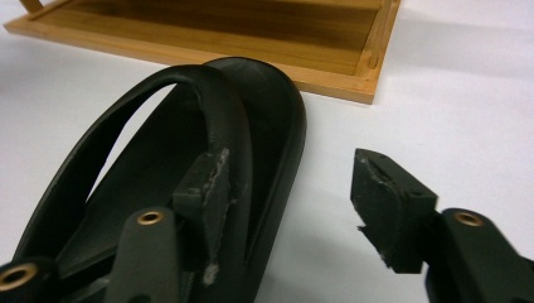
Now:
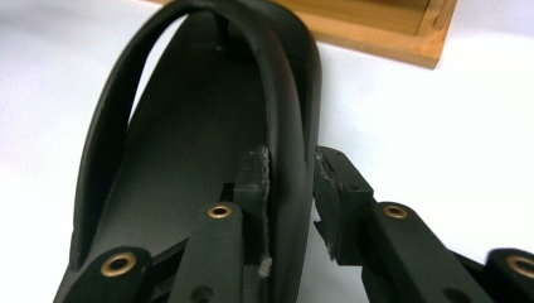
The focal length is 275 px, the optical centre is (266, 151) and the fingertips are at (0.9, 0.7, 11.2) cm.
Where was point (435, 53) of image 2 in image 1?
[370, 90]
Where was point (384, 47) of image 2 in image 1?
[326, 86]
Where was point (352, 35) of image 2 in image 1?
[297, 77]
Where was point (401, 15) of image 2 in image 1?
[341, 56]
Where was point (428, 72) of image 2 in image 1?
[367, 108]
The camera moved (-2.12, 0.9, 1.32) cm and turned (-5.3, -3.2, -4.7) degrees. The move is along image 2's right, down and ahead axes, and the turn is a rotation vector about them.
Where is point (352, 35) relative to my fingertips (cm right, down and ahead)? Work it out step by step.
In image 1: (297, 77)
Lens distortion: small
Corrected for the turn = (297, 77) rotated by (5.3, 3.2, 4.7) degrees = (321, 52)
Shift in x = 321 - 352 = -31 px
Pixels from centre = 321 - 266 = 55 px
Depth = (focal length × move right - pixels from centre × move ahead) / shift = (275 × (-2.12) - 55 × 1.32) / (-31) = (-583 - 72.6) / (-31) = -655.6 / (-31) = 21.1 cm
Right of the camera = (x - centre x) × depth / focal length = (352 - 266) × 21.1 / 275 = 6.6 cm
Down from the camera = (y - centre y) × depth / focal length = (35 - 151) × 21.1 / 275 = -8.9 cm
Offset = (right, down, depth) - fingertips = (6.6, -8.9, 21.1) - (0.9, 0.7, 11.2) = (5.7, -9.6, 9.9) cm
Between the fingers? no
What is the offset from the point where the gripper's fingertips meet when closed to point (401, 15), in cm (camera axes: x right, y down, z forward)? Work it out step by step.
In image 1: (341, 56)
Lens distortion: small
Corrected for the turn = (341, 56) rotated by (5.3, 3.2, 4.7) degrees = (370, 32)
Shift in x = 370 - 401 = -31 px
Pixels from centre = 370 - 266 = 104 px
Depth = (focal length × move right - pixels from centre × move ahead) / shift = (275 × (-2.12) - 104 × 1.32) / (-31) = (-583 - 137.28) / (-31) = -720.28 / (-31) = 23.2 cm
Right of the camera = (x - centre x) × depth / focal length = (401 - 266) × 23.2 / 275 = 11.4 cm
Down from the camera = (y - centre y) × depth / focal length = (15 - 151) × 23.2 / 275 = -11.5 cm
Offset = (right, down, depth) - fingertips = (11.4, -11.5, 23.2) - (0.9, 0.7, 11.2) = (10.5, -12.2, 12.0) cm
Between the fingers? no
